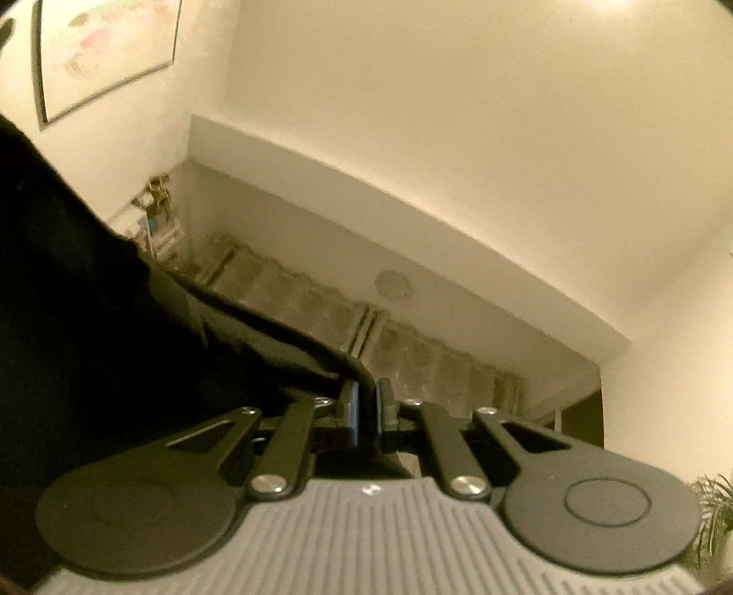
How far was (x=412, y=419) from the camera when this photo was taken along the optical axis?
0.324 feet

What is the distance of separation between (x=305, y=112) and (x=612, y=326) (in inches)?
88.90

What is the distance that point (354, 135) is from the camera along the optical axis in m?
1.618

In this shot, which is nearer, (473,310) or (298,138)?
(298,138)

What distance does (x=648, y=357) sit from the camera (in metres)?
1.502

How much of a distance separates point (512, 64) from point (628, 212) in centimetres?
96.8

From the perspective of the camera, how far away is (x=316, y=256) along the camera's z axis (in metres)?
2.438

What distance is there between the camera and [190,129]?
1576 millimetres

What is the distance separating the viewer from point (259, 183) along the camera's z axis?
6.080 ft

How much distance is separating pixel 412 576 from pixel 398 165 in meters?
1.807

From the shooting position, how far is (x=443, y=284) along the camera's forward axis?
228.9 cm

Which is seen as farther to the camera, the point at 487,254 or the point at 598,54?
the point at 487,254

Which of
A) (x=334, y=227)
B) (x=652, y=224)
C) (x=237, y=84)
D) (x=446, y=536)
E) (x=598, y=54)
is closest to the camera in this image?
(x=446, y=536)

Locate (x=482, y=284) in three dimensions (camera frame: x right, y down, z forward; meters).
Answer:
(0.667, -0.109, 1.920)

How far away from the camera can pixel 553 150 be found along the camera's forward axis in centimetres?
133.6

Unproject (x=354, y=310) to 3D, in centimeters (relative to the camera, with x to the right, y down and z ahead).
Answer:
(-10.7, 5.4, 256.3)

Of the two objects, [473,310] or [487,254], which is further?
[473,310]

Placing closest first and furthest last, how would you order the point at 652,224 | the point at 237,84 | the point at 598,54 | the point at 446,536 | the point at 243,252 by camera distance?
the point at 446,536 < the point at 598,54 < the point at 652,224 < the point at 237,84 < the point at 243,252

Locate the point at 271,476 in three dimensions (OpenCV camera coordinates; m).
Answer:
(-0.020, 0.036, 0.062)

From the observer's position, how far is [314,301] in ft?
8.178

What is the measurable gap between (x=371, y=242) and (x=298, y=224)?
1.728ft

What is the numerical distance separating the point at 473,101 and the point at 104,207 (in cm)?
179.2

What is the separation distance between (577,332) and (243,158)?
234.0 cm
